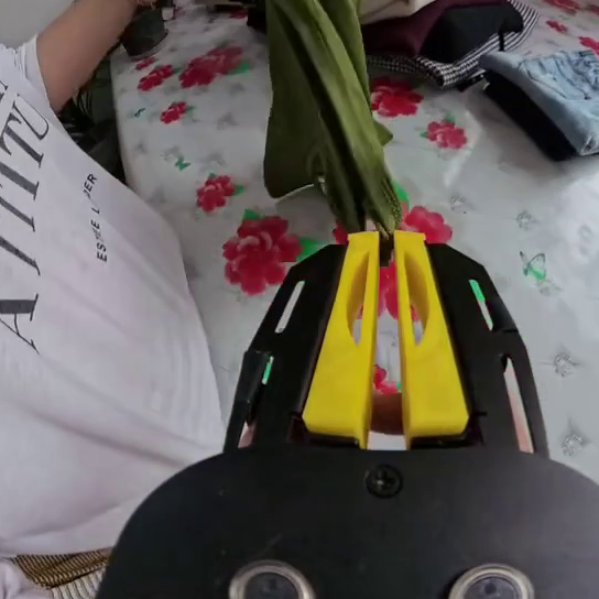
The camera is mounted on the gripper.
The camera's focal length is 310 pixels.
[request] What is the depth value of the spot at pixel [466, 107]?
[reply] 454 mm
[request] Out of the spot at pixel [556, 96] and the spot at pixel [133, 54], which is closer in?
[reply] the spot at pixel [556, 96]
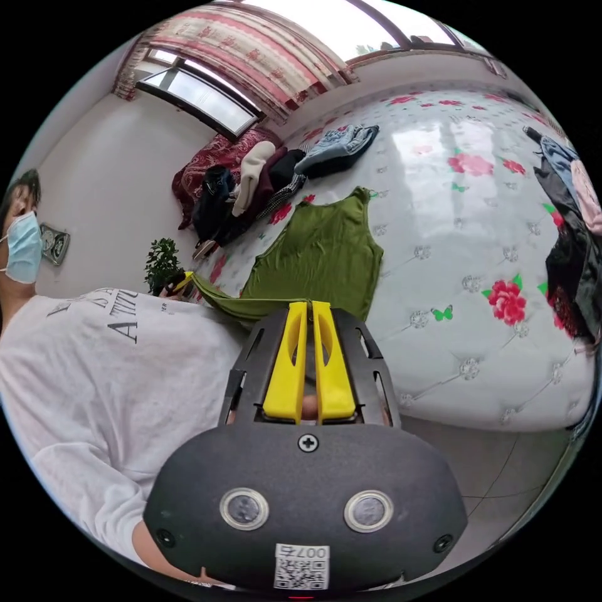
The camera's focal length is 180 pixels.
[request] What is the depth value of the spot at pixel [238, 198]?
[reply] 703 mm
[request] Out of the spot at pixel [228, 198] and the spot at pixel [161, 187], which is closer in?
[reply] the spot at pixel [228, 198]
